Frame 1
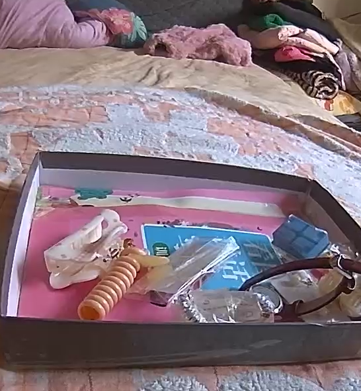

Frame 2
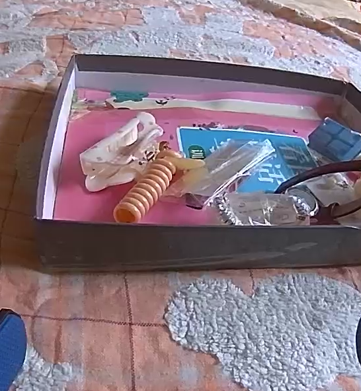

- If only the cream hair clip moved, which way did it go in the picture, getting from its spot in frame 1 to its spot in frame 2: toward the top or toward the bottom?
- toward the top
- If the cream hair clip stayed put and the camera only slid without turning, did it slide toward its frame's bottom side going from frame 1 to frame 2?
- yes
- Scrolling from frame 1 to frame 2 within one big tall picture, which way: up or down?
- down
